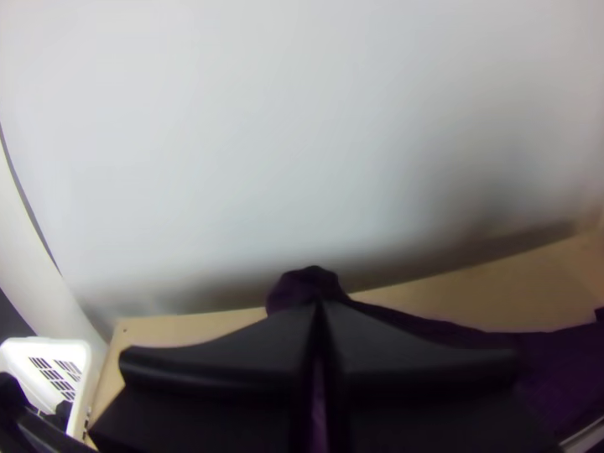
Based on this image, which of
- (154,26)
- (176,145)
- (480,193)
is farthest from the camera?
(480,193)

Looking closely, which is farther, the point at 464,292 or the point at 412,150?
the point at 412,150

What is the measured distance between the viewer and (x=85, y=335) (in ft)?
2.457

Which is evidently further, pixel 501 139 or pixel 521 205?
pixel 521 205

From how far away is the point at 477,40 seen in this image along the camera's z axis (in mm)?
380

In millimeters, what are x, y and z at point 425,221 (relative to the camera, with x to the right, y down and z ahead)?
(266, -13, 584)

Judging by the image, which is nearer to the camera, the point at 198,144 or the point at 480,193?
the point at 198,144

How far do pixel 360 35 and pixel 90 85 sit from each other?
1.621 feet

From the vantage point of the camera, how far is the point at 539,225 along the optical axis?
0.606m

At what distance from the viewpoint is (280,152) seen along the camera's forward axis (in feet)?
1.626

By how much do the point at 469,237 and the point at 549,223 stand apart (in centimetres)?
30.8

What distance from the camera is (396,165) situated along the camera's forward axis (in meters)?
0.517

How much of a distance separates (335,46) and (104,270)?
2.381ft

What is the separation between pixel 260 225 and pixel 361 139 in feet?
0.835

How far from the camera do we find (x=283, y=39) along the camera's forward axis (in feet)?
1.277

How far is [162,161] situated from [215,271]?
0.269m

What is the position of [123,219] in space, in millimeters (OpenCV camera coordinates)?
(-390, -17, 546)

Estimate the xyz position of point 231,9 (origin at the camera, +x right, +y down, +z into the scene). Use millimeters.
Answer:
(-117, -342, 353)

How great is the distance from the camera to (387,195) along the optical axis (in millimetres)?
549

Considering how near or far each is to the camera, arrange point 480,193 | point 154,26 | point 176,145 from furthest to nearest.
point 480,193
point 176,145
point 154,26

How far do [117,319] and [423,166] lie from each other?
2.975 ft

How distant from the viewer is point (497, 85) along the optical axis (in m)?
0.426

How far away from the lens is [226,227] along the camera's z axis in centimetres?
57.0
